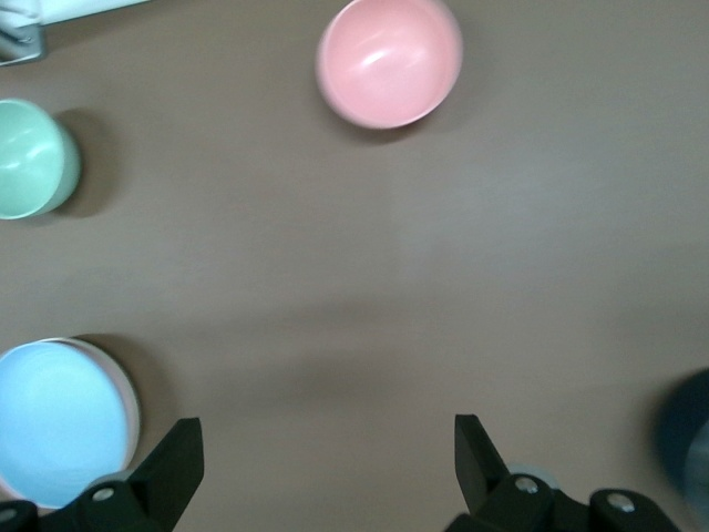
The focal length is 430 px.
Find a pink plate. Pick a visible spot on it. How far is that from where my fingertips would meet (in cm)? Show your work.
Where the fingertips would meet: at (329, 423), depth ≈ 16.4 cm
Pink plate: at (390, 54), depth ≈ 44.9 cm
Forward = object depth − fingertip depth = 44.9 − 16.4 = 28.5 cm
Right of the fingertips ≈ 4.6 cm
Down from the fingertips ≈ -28.4 cm
Straight-line distance = √(forward² + right² + down²) = √(28.5² + 4.6² + (-28.4)²) = 40.5 cm
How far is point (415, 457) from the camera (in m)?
0.474
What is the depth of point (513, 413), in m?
0.459
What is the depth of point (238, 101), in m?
0.490
